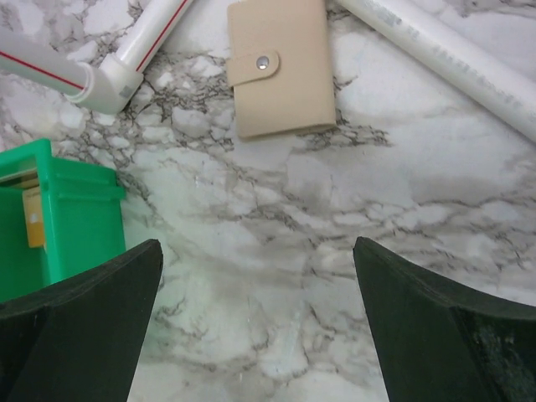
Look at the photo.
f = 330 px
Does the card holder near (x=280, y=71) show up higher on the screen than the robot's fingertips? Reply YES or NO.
YES
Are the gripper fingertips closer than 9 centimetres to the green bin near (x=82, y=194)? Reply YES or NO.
NO
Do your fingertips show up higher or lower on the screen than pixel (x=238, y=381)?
higher
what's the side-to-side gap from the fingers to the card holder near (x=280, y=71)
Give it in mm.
right: 15 millimetres
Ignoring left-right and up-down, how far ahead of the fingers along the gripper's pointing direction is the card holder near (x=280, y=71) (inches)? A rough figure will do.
6 inches
